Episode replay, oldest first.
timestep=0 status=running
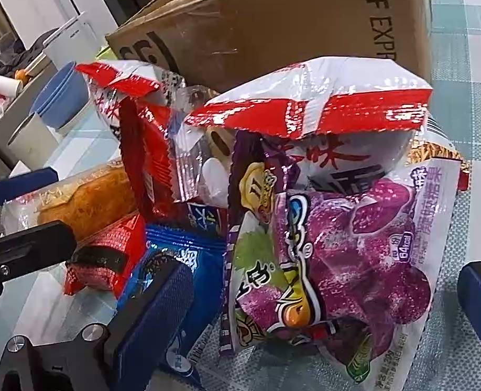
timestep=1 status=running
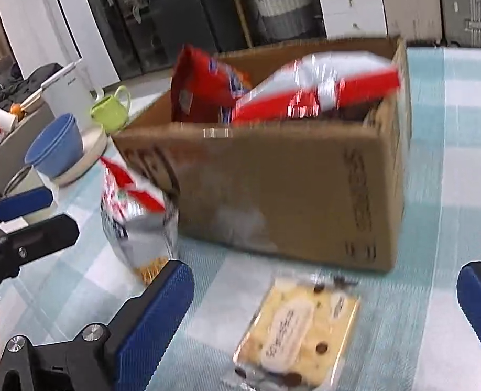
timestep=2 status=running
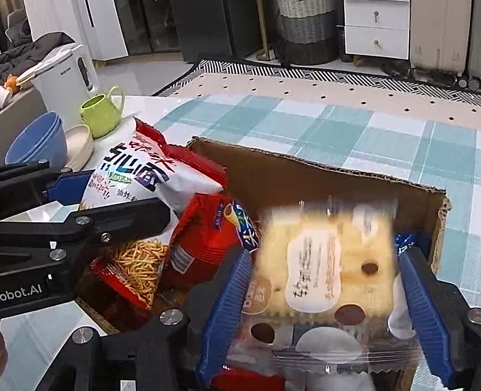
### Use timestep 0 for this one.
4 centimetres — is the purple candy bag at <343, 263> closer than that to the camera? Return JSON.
{"value": false}

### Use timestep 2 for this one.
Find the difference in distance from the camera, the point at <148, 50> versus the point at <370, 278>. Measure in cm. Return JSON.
{"value_cm": 250.6}

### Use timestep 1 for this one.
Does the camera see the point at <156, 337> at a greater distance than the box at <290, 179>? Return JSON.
{"value": false}

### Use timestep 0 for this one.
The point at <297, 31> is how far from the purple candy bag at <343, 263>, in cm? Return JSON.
{"value_cm": 10.0}

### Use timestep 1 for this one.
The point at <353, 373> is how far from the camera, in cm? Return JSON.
{"value_cm": 15.0}

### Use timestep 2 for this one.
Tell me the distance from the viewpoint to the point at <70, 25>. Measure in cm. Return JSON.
{"value_cm": 267.0}

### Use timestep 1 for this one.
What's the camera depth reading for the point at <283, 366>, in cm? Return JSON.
{"value_cm": 16.3}

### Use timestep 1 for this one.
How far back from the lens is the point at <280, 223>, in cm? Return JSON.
{"value_cm": 19.0}

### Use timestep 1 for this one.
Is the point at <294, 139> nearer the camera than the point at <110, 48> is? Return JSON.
{"value": true}

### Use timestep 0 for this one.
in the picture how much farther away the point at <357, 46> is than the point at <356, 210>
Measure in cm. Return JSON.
{"value_cm": 3.3}

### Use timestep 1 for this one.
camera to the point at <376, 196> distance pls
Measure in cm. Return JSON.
{"value_cm": 13.8}

